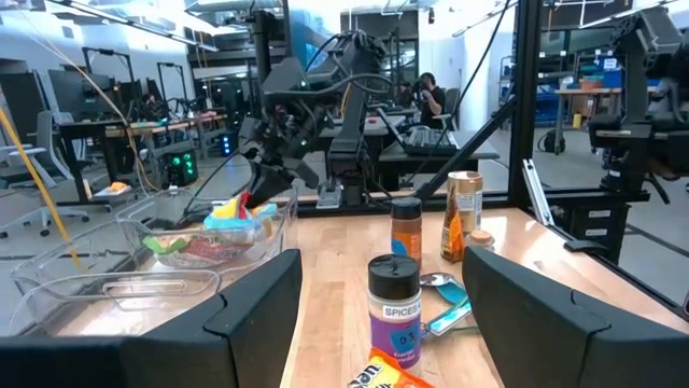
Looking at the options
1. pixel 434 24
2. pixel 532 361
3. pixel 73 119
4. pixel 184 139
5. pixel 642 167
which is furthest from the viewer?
pixel 184 139

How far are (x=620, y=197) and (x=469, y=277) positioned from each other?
85.0 centimetres

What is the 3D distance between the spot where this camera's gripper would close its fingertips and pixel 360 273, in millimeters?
418

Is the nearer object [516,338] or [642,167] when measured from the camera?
[516,338]

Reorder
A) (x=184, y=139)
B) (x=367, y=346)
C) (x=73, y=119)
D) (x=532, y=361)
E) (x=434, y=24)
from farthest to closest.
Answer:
(x=184, y=139)
(x=434, y=24)
(x=73, y=119)
(x=367, y=346)
(x=532, y=361)

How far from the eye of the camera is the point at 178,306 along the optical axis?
1.501 feet

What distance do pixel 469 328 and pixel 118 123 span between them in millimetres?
4634

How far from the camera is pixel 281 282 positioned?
0.275 ft

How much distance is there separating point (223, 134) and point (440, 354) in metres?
5.282

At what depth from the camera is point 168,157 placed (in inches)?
177.88

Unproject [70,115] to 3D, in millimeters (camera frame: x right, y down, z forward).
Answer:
(-2912, -857, 3624)

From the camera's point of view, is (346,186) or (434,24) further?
(434,24)

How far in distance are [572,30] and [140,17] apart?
18.180 feet

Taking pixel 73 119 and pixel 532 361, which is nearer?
pixel 532 361

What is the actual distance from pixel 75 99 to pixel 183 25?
1.777 m

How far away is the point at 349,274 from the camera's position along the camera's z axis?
20.30 inches

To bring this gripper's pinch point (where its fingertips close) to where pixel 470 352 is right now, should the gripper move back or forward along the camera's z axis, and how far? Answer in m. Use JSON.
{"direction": "forward", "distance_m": 0.233}

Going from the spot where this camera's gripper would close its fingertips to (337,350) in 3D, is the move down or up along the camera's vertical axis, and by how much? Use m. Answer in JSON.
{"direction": "down", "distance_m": 0.140}

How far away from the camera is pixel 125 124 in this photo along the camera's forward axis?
398.0 centimetres

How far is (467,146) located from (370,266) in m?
0.520

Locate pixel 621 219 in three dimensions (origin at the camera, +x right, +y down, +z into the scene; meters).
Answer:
(0.599, 0.048, 0.752)

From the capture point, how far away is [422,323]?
393 mm

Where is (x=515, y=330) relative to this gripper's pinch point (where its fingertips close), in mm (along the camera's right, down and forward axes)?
(28, 11, -32)

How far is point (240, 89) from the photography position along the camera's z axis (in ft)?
16.278

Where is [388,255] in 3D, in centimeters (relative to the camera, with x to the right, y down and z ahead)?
(3.6, 5.2, 31.2)

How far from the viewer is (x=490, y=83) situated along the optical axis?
4271mm

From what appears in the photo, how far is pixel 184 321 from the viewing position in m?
0.062
